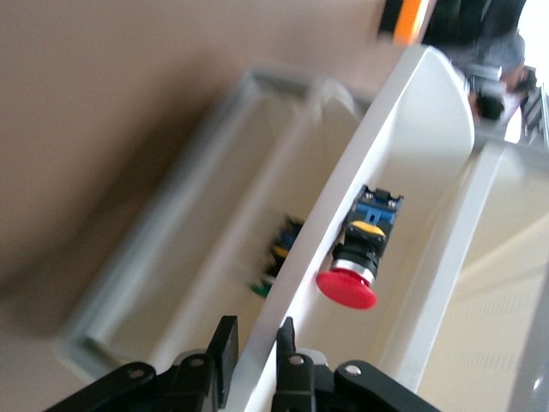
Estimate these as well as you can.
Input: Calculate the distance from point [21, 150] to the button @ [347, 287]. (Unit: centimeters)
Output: around 18 centimeters
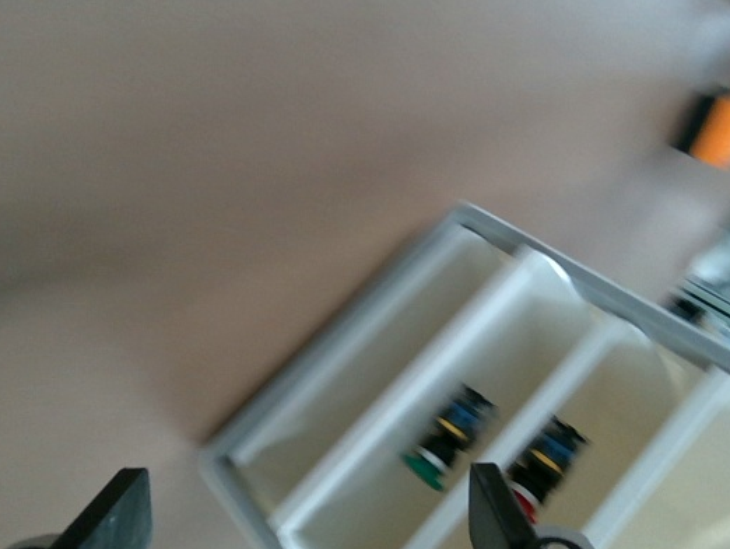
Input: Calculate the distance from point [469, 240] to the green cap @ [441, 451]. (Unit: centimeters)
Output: around 16 centimeters
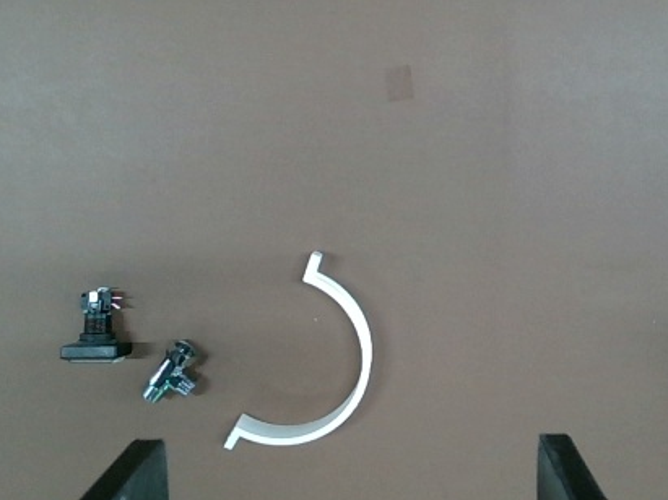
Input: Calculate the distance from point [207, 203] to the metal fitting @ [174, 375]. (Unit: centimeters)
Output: around 16 centimeters
